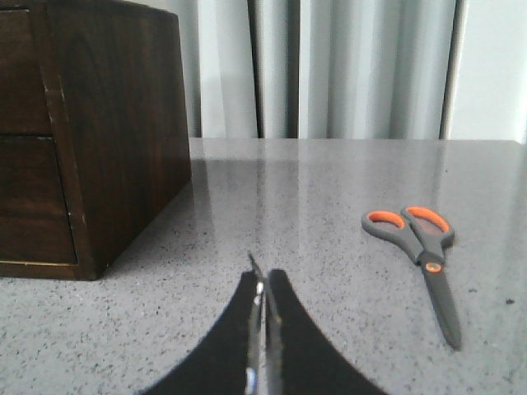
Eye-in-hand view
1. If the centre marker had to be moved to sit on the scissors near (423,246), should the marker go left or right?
right
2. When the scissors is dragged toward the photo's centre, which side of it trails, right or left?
right
